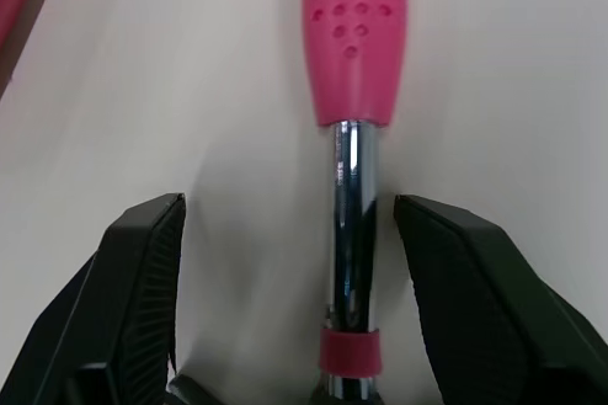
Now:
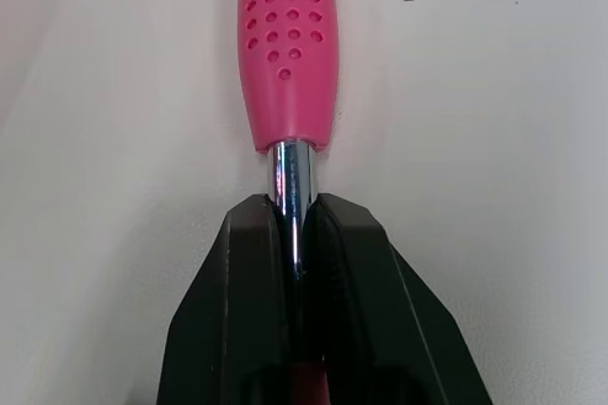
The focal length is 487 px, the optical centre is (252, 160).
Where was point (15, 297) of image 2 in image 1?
hidden
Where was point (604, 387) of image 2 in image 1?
out of view
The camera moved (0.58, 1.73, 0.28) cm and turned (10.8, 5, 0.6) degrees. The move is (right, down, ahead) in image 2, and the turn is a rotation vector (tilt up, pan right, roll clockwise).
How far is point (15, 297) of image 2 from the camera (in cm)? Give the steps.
Same point in image 1: hidden, so can't triangulate
Estimated depth ≈ 10.1 cm
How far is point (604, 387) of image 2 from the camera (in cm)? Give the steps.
Same point in image 1: out of view, so can't triangulate
Estimated depth ≈ 8.5 cm
